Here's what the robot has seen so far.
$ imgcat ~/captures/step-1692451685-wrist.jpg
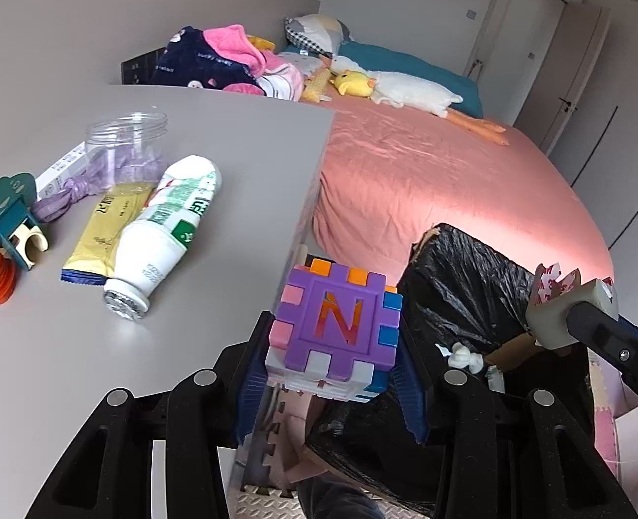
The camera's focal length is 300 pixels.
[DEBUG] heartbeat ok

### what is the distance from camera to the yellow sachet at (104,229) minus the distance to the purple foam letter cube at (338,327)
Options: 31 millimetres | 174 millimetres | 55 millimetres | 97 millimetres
97 millimetres

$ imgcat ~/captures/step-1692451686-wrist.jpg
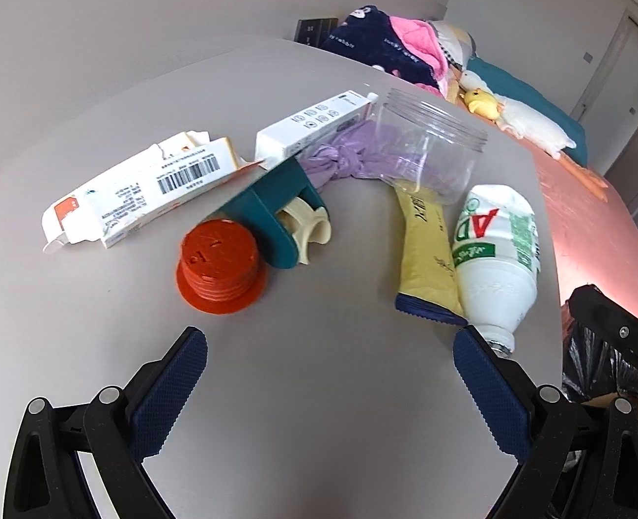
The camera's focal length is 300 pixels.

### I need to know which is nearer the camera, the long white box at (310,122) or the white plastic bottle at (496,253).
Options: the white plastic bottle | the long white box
the white plastic bottle

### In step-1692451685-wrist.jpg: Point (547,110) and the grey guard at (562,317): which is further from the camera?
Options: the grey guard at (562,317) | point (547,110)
point (547,110)

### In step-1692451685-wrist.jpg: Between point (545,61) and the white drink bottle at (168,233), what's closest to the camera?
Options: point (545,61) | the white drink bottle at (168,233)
the white drink bottle at (168,233)

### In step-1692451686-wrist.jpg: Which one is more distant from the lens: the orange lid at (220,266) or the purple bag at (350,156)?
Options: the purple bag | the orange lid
the purple bag

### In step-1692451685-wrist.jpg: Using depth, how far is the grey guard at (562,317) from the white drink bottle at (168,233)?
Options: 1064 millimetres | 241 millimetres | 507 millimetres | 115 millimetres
241 millimetres

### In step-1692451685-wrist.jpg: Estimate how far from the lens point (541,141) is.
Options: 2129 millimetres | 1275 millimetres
2129 millimetres

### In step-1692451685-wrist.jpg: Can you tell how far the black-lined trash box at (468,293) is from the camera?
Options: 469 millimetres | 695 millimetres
469 millimetres

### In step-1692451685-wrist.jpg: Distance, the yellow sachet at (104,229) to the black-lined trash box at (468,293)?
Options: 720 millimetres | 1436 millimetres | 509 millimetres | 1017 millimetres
509 millimetres

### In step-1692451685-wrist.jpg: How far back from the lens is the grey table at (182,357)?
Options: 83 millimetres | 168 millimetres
168 millimetres

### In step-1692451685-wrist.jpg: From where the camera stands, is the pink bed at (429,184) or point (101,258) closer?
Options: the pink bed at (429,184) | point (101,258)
point (101,258)

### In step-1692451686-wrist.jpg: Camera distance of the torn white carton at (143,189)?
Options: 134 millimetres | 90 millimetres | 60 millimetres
134 millimetres

